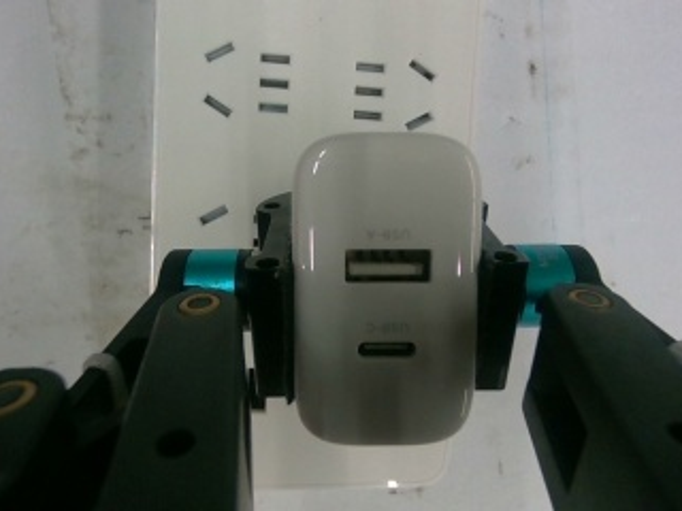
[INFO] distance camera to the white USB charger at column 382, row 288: 8.0 centimeters.
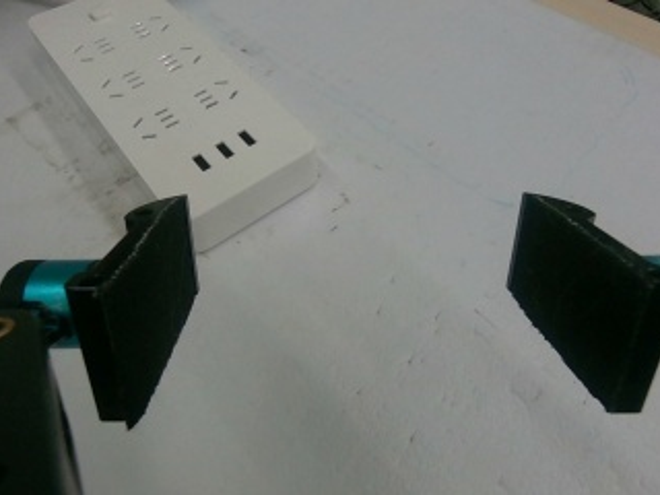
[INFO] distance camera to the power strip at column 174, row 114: 24.4 centimeters.
